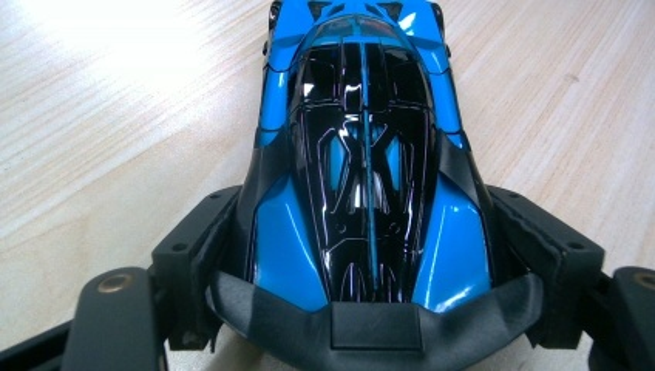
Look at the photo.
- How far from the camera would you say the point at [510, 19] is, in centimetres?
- 16.6 centimetres
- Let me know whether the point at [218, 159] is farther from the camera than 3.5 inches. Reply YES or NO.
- YES
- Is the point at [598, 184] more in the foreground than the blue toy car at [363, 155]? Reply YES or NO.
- NO
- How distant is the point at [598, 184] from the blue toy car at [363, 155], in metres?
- 0.093 metres
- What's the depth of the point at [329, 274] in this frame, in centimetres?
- 7.6 centimetres
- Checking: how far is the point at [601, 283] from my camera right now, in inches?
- 2.4 inches
